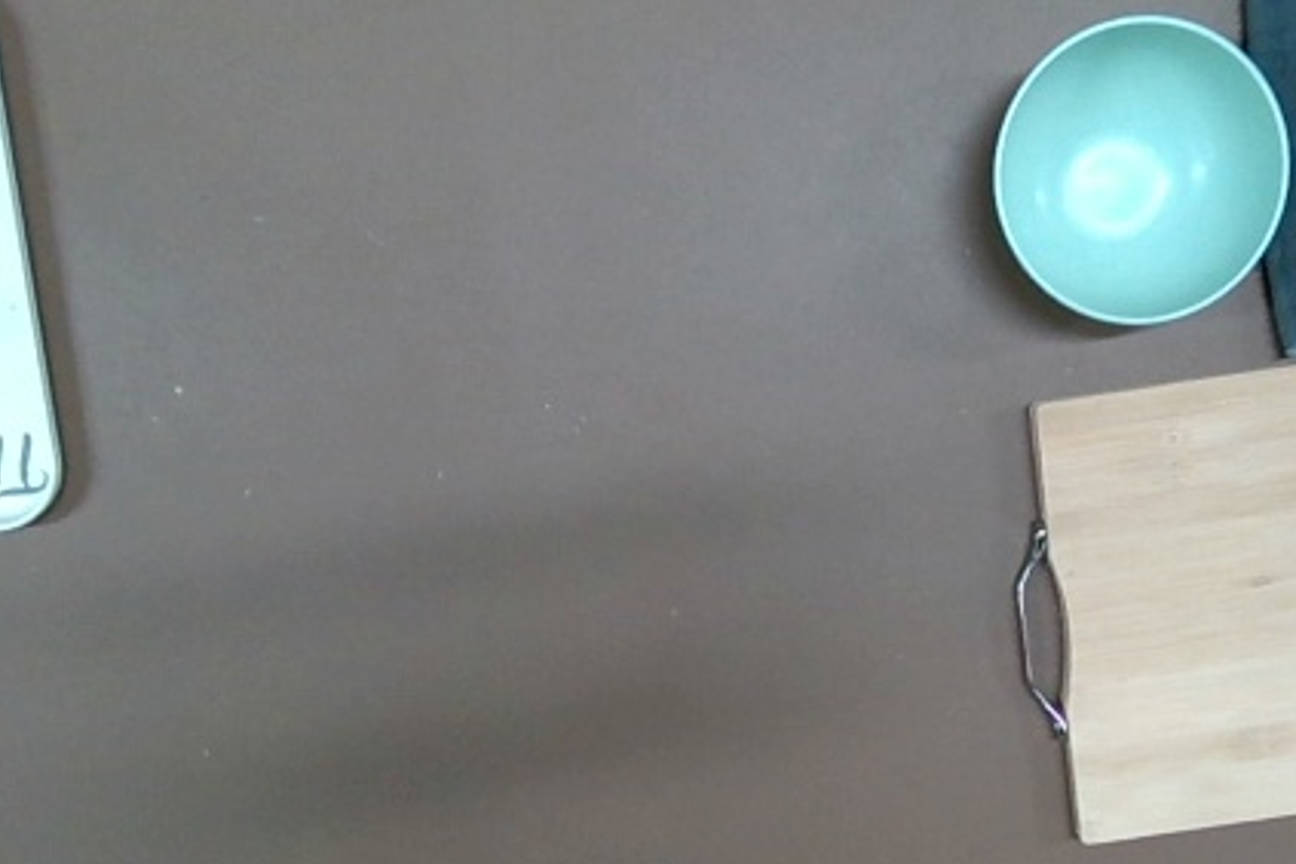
Operator: Before the grasp: does the blue bowl seen at (1147, 154) fit within a 7.4 cm grip aperture?
Robot: No
Operator: Tell me the distance from the viewpoint to the blue bowl seen at (1147, 154).
Robot: 56.8 cm from the camera.
